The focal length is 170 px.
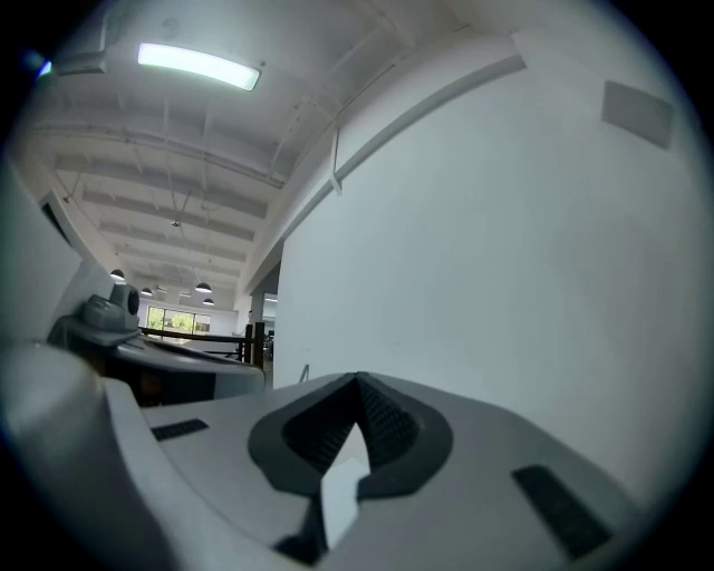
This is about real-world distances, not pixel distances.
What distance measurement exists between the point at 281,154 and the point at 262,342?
8.751 feet

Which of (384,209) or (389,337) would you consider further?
(384,209)

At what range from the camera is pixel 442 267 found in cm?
43.5

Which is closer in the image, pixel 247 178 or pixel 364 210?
pixel 364 210

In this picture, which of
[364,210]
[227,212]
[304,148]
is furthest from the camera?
[227,212]

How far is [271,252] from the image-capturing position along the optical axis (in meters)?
1.91

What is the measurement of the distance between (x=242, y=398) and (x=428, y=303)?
45.9 centimetres

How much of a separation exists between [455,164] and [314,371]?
42.86 inches

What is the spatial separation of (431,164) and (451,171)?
0.323 ft

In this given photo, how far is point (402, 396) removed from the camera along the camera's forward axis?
74 millimetres

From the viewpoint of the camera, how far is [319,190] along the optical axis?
1054 millimetres

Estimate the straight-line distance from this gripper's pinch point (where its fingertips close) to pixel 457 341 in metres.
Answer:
0.37

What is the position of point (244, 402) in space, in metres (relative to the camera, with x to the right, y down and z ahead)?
(-0.054, 0.053, 0.061)

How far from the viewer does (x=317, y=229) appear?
3.559 feet

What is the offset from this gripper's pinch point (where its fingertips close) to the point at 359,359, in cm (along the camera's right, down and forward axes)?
(0.8, 21.7, 49.7)

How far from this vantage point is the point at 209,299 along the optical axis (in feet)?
15.99

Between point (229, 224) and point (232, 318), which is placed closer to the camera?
point (229, 224)

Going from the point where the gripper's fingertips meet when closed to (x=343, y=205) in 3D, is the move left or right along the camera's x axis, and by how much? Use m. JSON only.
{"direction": "left", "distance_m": 0.086}

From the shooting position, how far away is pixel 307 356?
2.959ft

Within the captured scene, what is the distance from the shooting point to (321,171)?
1.14 meters

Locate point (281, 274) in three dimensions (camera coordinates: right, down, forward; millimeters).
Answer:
(-742, -125, 1517)

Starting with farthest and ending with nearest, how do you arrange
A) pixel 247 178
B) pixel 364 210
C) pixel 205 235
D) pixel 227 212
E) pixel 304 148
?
pixel 205 235
pixel 227 212
pixel 247 178
pixel 304 148
pixel 364 210

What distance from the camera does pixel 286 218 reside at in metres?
1.60

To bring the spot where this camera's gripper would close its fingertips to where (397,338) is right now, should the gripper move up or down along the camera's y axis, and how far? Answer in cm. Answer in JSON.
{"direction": "down", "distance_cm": 10.4}

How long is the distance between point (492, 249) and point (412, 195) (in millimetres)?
343

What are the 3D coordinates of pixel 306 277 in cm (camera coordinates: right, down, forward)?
(-35.1, -7.1, 107.6)

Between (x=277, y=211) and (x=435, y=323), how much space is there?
2437 mm
